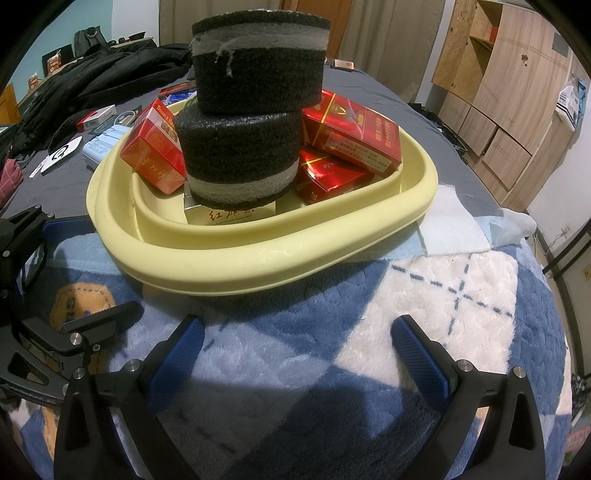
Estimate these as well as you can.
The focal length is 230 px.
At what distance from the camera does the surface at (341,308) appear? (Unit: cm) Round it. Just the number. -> 11
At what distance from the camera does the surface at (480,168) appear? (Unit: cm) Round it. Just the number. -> 124
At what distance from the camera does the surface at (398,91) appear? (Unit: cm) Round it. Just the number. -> 156
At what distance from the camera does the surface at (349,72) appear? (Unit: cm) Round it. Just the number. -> 49
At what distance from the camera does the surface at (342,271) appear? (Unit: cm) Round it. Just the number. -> 12
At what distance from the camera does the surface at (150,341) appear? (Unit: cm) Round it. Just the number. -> 9
